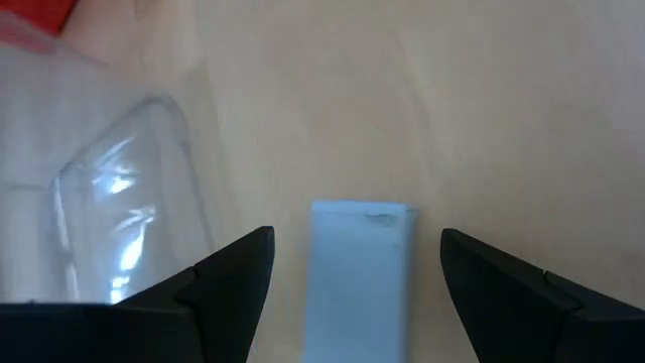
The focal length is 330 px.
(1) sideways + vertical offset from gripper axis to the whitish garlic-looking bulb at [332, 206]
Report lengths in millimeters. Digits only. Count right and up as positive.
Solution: Not found.
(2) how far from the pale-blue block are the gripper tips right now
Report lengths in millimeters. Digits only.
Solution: 11
